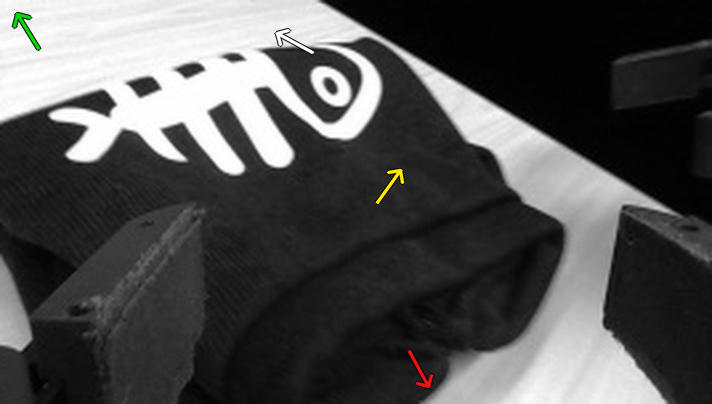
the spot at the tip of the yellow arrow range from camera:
24.0 centimeters.
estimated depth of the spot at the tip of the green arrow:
32.9 centimeters.
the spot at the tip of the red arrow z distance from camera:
17.4 centimeters.
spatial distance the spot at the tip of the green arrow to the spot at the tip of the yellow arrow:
24.9 centimeters.
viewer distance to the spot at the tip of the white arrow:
40.7 centimeters.
